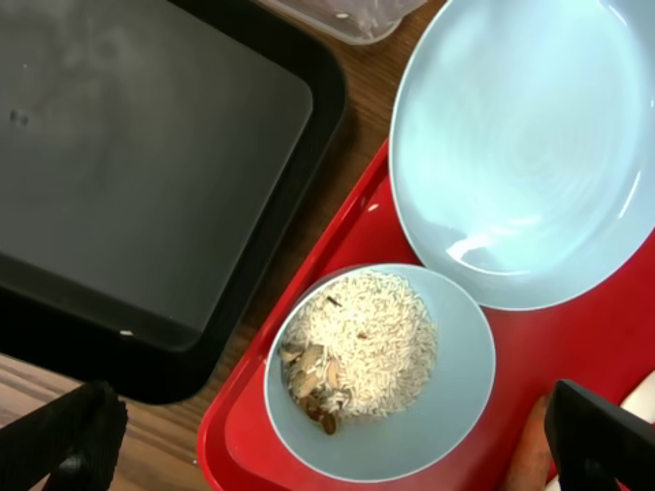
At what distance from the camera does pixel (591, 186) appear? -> 0.265 m
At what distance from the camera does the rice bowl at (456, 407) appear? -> 0.247 m
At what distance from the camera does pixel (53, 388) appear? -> 0.246 m
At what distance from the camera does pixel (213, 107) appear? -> 0.227 m
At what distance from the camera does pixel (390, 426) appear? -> 0.260 m
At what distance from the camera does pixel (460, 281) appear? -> 0.250 m
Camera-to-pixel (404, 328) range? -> 0.254 m
